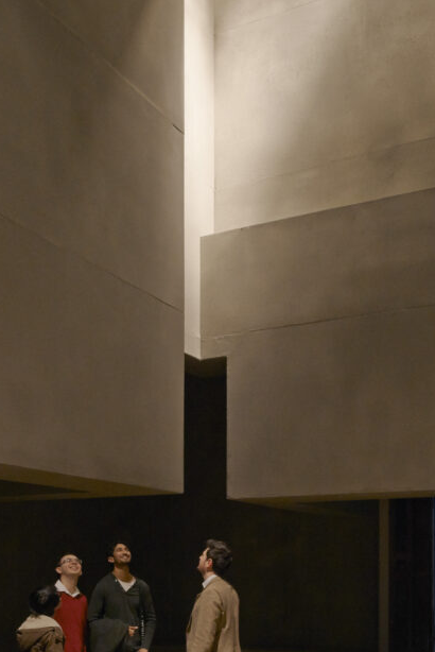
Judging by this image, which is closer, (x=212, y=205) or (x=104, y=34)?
(x=104, y=34)

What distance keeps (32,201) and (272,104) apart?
12.7 ft

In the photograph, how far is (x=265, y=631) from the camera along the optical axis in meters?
13.1

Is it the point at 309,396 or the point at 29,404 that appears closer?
the point at 29,404

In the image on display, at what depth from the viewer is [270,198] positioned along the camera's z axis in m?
9.98

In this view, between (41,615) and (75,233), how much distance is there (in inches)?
115

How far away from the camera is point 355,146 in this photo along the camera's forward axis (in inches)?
375

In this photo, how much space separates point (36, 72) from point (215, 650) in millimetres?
4217

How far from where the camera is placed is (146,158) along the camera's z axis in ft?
28.1

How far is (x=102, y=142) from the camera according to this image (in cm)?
792

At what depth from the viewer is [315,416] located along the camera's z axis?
8664 millimetres

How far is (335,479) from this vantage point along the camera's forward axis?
8.52m

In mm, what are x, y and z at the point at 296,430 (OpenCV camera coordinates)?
(707, 932, 8763)

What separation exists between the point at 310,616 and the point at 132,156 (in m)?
7.25

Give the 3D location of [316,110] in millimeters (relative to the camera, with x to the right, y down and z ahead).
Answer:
(1004, -2176, 9821)

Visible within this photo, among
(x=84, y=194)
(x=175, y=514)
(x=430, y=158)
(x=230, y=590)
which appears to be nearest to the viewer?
(x=230, y=590)

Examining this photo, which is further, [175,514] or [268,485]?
[175,514]

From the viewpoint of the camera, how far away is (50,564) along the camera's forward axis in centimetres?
1313

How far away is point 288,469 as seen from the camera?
878 centimetres

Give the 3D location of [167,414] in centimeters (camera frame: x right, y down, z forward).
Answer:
(-45, 78, 867)

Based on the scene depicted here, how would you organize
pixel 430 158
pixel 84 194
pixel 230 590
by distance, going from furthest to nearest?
1. pixel 430 158
2. pixel 84 194
3. pixel 230 590

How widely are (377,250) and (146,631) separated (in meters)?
3.77

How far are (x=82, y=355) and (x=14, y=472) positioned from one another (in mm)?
1028
